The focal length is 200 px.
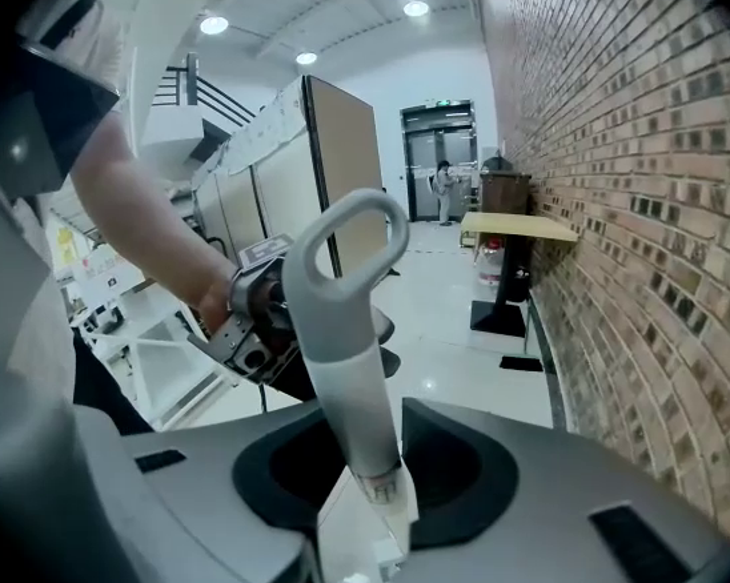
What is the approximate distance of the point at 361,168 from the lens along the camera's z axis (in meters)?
1.605

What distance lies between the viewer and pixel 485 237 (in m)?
1.559

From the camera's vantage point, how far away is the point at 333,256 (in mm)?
1500

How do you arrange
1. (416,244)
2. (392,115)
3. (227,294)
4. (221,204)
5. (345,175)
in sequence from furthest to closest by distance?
(392,115), (416,244), (221,204), (345,175), (227,294)

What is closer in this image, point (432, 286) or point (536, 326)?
point (536, 326)

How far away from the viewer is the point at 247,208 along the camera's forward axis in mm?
1889

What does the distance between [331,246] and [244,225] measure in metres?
1.320

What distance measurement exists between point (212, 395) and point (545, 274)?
2.401 meters

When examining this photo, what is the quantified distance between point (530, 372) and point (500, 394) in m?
0.259

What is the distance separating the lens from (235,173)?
174.9 centimetres

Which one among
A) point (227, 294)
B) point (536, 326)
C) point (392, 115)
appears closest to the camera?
point (227, 294)

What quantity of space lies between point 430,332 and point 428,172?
5187mm

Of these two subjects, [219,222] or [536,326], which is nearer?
[536,326]

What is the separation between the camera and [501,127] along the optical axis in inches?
109.67

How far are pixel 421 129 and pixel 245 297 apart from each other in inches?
248.20

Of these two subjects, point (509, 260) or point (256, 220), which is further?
point (256, 220)

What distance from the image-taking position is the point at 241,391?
1111 mm

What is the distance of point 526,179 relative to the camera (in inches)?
47.10

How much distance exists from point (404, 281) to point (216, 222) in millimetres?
2605

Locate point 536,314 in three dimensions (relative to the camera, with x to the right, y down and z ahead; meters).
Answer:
(1.204, 0.157, 1.131)

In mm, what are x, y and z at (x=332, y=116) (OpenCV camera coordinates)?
(-256, -1271, 1200)

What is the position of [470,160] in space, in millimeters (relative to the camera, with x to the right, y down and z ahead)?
(2611, -3359, 4184)

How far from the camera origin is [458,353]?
1.095m
